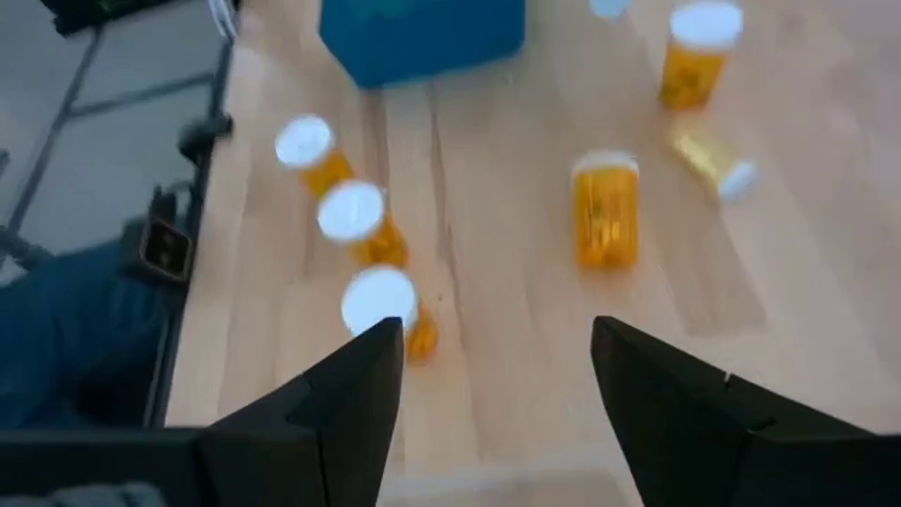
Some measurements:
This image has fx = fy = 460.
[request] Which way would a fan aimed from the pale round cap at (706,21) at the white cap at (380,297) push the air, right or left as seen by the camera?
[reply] Left
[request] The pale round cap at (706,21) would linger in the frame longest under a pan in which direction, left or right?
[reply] Right
